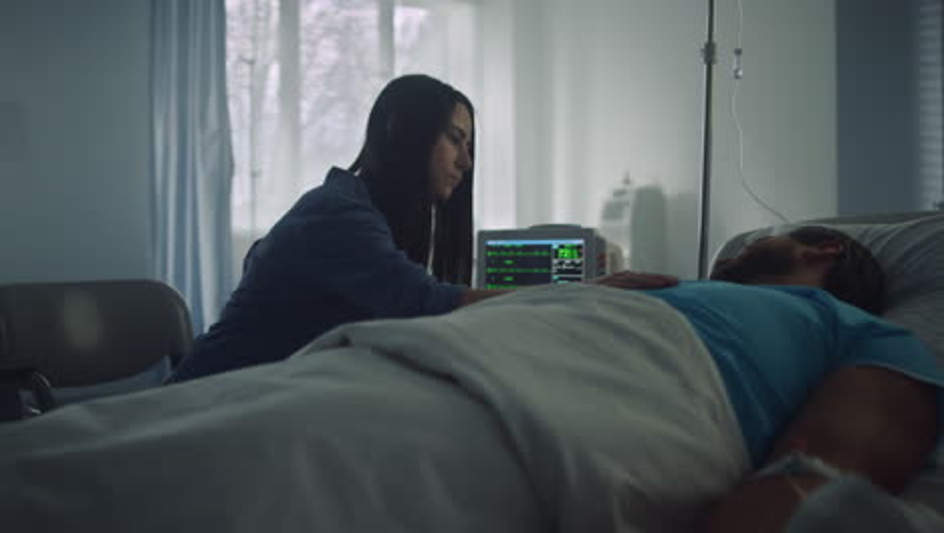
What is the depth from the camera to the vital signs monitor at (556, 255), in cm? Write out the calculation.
Edges: (474, 279), (622, 266)
Real size across the view ~ 39.3 cm
Size in the image = sqrt((622 - 474)**2 + (279 - 266)**2) = 149 px
Focal length ~ 740 px
Distance = focal length * real size / size in the image = 740 * 39.3 / 149 = 195.2 cm
